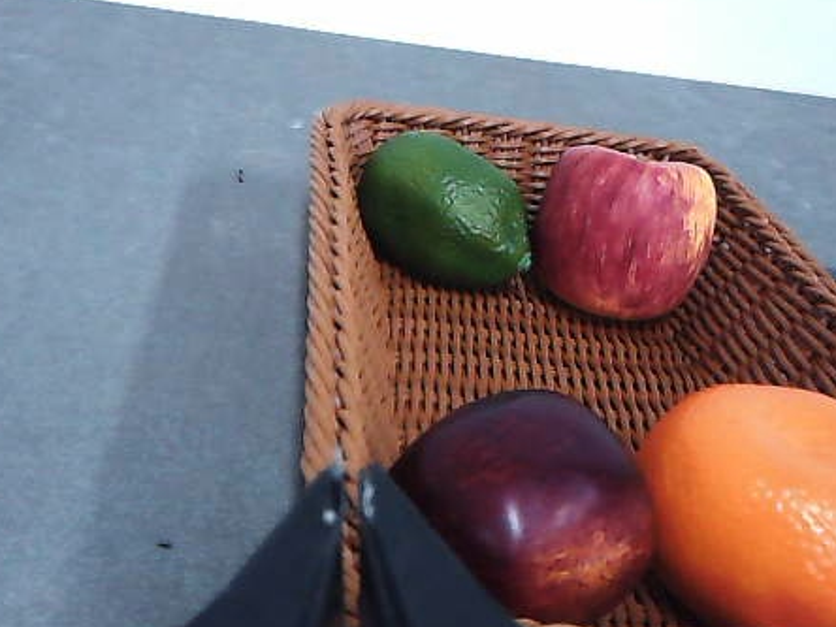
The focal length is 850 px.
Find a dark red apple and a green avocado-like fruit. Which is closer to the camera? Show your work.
Dark red apple: at (539, 499), depth ~ 20.0 cm
Green avocado-like fruit: at (443, 206), depth ~ 35.0 cm
Comparison: 20.0 < 35.0
Closer to the camera: dark red apple
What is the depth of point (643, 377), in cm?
34.5
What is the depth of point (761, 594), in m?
0.21
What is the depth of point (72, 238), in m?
0.39
